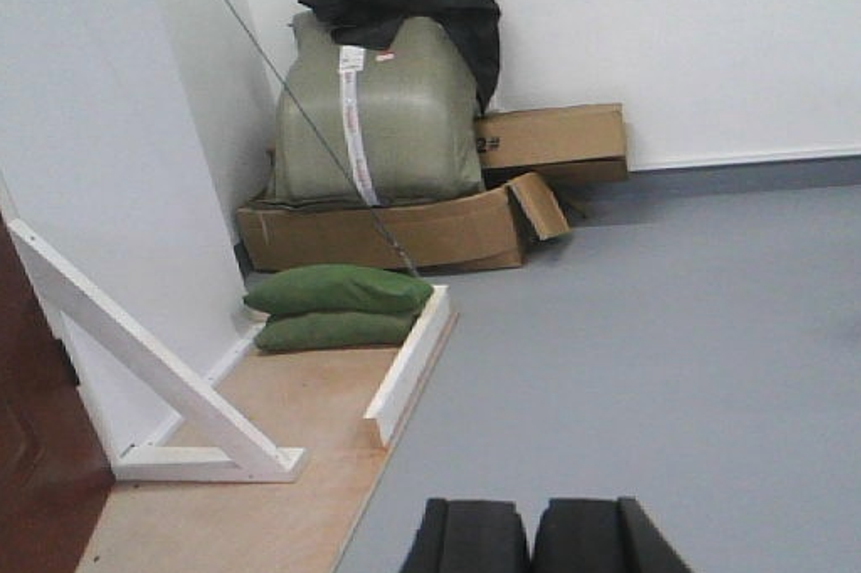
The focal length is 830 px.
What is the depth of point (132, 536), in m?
1.580
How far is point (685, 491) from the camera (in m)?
1.537
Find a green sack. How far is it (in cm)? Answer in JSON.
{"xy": [335, 286], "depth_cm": 211.6}
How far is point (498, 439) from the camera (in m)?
1.753
